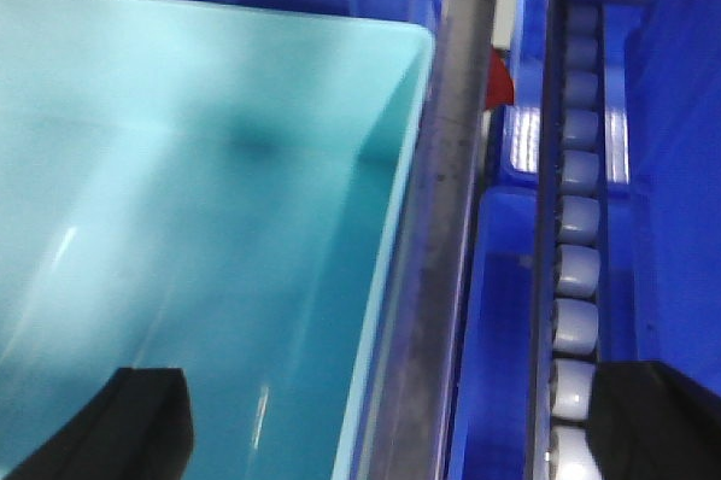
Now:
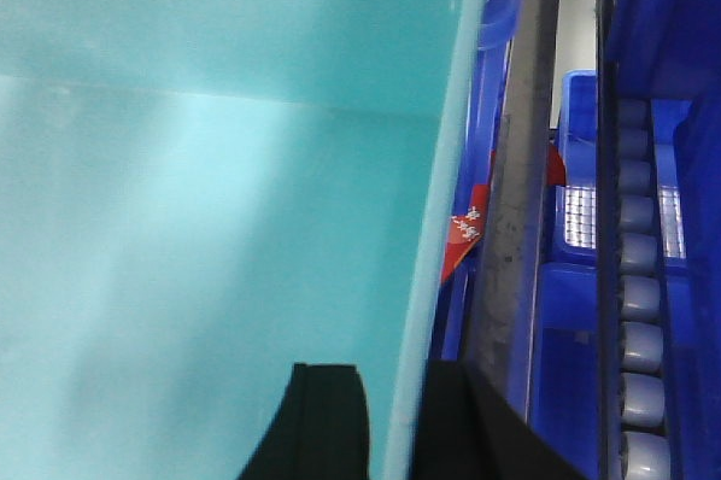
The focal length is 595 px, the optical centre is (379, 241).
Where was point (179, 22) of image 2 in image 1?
out of view
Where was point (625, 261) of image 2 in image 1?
[565, 180]
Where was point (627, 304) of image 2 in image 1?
[565, 226]
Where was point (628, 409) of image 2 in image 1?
[561, 336]
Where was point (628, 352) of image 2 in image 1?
[564, 277]
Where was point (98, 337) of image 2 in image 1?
out of view
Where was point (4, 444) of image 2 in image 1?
out of view
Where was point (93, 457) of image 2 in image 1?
out of view
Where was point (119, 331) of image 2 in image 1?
out of view
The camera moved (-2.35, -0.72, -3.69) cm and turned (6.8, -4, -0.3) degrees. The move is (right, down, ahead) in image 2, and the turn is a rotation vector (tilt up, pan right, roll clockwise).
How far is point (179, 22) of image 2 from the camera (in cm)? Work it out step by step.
In image 1: out of view, so can't triangulate
Depth ≈ 23.0 cm
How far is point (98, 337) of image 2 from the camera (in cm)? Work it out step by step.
In image 1: out of view, so can't triangulate
Depth ≈ 21.6 cm
